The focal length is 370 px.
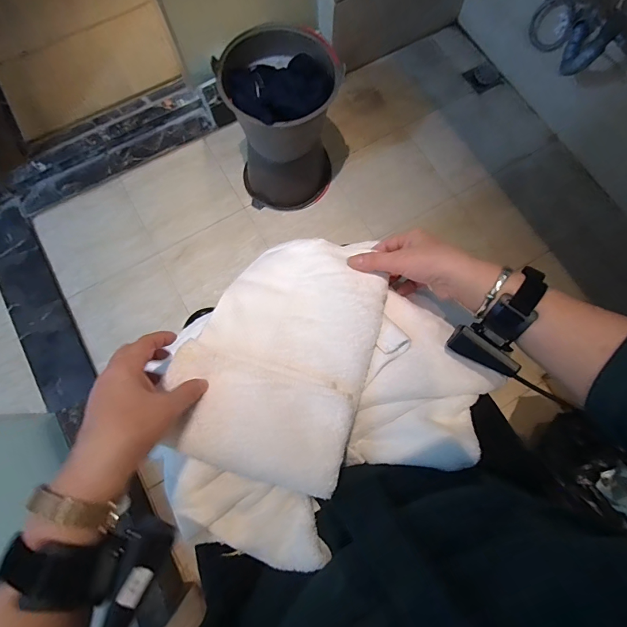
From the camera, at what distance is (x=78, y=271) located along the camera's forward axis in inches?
43.49

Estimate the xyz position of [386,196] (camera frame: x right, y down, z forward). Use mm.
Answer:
(232, -372, 1164)

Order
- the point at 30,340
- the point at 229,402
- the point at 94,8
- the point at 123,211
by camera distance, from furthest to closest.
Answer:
1. the point at 94,8
2. the point at 123,211
3. the point at 30,340
4. the point at 229,402

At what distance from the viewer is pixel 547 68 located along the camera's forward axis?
3.664 ft

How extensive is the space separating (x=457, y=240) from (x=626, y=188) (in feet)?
2.074

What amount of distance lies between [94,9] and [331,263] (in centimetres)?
156.5

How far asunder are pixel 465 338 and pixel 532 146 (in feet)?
3.815

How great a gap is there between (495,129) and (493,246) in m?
0.455

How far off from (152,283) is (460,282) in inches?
38.04

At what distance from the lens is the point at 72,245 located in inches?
43.86

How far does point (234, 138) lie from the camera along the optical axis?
1185 millimetres

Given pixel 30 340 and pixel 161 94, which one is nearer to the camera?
pixel 30 340

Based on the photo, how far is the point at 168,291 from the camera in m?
1.093

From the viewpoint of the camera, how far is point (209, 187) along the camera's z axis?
1.172 m

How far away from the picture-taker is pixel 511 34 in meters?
1.156

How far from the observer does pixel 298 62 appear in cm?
82.5

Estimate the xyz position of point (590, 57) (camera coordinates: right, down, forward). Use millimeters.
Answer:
(600, -554, 791)

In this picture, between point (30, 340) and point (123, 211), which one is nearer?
point (30, 340)

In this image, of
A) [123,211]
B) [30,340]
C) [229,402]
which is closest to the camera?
[229,402]

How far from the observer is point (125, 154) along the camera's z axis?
117.7 centimetres

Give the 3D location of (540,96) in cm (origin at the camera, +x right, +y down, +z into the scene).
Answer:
(75.0, -71.6, 120.5)

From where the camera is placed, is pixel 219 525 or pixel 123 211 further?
pixel 123 211

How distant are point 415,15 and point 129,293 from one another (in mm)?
1331
